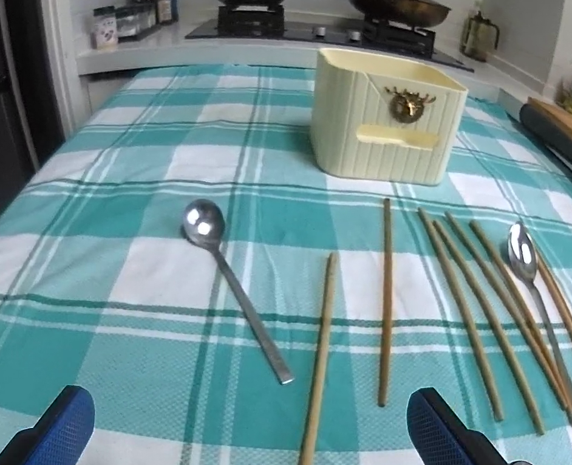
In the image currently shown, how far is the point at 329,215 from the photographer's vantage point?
0.35 m

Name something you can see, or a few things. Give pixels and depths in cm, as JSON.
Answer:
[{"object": "larger steel spoon", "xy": [528, 275], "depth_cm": 30.4}, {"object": "small steel spoon", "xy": [234, 289], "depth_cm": 26.5}, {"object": "cream utensil holder", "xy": [388, 124], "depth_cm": 37.2}, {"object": "teal checked tablecloth", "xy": [130, 258], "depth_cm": 28.3}]

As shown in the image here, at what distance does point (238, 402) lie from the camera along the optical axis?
196 mm

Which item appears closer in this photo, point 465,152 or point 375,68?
point 375,68

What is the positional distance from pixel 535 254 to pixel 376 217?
6.73 inches

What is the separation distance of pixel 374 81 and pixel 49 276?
341mm

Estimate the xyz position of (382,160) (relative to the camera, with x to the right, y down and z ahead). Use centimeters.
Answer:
(10.6, -8.0, 39.8)

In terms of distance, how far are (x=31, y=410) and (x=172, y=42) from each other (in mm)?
813

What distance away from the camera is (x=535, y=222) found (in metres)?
0.40

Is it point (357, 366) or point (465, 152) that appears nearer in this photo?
point (357, 366)

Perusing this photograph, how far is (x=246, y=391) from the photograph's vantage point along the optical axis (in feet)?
0.67

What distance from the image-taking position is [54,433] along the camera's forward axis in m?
0.07

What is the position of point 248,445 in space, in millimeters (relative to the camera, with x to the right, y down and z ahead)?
(-18, 112, 175)

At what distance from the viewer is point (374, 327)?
25.0 centimetres

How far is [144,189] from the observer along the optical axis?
36.0 centimetres

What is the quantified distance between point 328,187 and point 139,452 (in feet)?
1.00

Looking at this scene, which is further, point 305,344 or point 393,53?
point 393,53

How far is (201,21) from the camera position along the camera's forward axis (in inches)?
43.21
